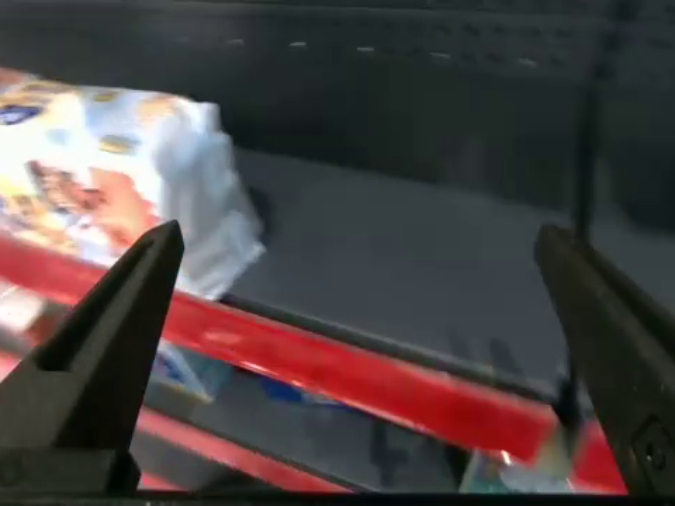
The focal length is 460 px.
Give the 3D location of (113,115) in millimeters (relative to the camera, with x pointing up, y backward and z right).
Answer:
(73, -241, -120)

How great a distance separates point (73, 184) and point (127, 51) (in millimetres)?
365

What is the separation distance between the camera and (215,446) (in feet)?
2.149

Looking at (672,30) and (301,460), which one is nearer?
(672,30)

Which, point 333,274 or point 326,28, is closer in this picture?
point 333,274

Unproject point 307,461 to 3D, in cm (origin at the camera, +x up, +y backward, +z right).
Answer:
(-28.2, -61.9, -4.1)

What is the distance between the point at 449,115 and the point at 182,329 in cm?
26.9

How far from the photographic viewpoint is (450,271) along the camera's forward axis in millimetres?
290

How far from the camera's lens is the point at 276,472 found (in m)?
0.621

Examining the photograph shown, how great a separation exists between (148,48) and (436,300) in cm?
45.2

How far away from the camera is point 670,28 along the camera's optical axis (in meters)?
0.353

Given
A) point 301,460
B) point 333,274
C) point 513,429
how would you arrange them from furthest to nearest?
point 301,460 → point 333,274 → point 513,429

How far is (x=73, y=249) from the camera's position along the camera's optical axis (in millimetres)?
276

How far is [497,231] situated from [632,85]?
0.203 meters

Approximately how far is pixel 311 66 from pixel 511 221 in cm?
26.0

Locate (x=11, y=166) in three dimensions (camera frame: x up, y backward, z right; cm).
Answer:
(4.8, -24.6, -17.9)

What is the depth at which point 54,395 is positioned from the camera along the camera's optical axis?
0.228 feet

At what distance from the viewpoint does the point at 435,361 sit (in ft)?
0.837

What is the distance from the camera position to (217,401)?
2.240 ft

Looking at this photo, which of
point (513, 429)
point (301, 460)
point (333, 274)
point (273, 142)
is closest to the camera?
point (513, 429)

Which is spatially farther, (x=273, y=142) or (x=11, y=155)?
(x=273, y=142)

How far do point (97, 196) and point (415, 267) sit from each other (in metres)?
0.188

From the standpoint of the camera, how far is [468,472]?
20.16 inches
